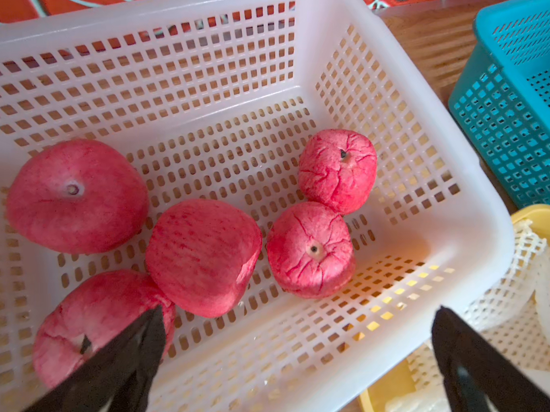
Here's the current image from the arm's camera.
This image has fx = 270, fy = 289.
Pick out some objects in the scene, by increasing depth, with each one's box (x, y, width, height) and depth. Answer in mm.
- red apple: [32, 270, 143, 118]; 153 mm
- red apple: [146, 199, 116, 119]; 167 mm
- red apple: [6, 139, 142, 115]; 175 mm
- red apple: [266, 202, 90, 97]; 192 mm
- red apple: [299, 129, 78, 86]; 212 mm

